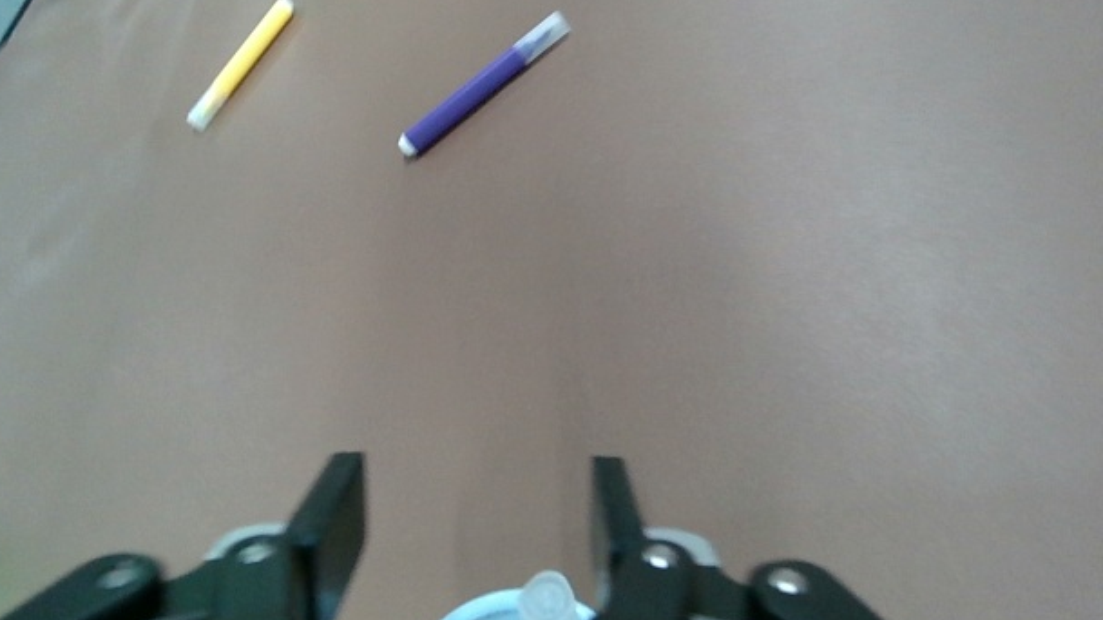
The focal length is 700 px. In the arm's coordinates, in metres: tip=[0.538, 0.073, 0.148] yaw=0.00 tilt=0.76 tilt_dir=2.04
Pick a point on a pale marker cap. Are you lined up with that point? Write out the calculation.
Pale marker cap: at (549, 599)
Where the gripper would land if it went straight down: (649, 560)
Gap right in the image ~ -0.007 m
Gap up in the image ~ -0.019 m
Image right, in the arm's axes = (cos(yaw), sin(yaw)) = (cos(0.00), sin(0.00)) = (1.000, 0.000)
Image up, in the arm's axes = (-sin(yaw), cos(yaw)) = (0.000, 1.000)
Move = gap right * image right + gap up * image up = -0.007 * (1.000, 0.000) + (-0.019) * (0.000, 1.000) = (-0.007, -0.019) m
New position = tip + move = (0.538, 0.073) + (-0.007, -0.019) = (0.531, 0.054) m
Length of the move = sqrt((-0.007)**2 + (-0.019)**2) = 0.02025 m
Lined up (within 0.02 m)? 0.02025 >= 0.02, so no
